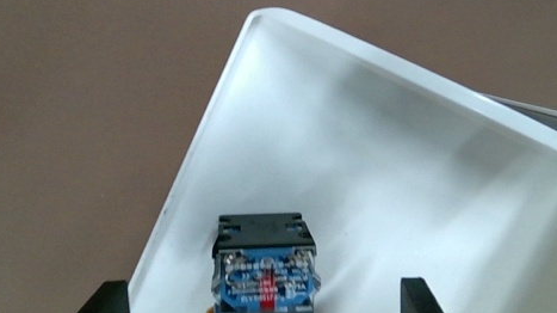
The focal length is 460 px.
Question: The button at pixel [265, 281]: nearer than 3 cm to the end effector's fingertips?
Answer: Yep.

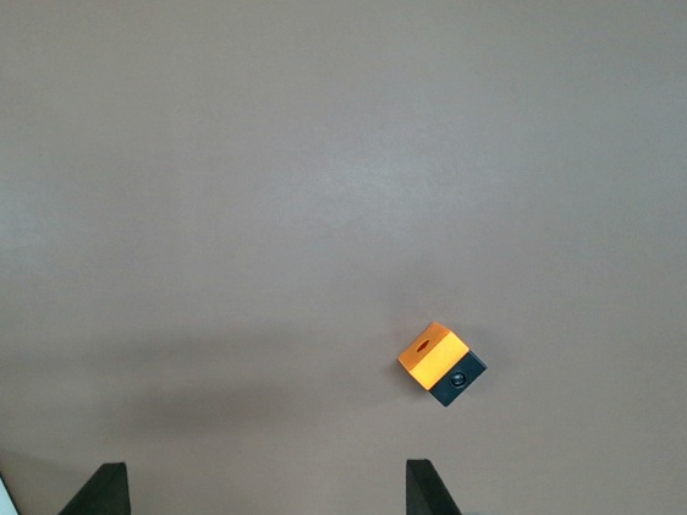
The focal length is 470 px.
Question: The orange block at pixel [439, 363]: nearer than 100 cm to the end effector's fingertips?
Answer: Yep.

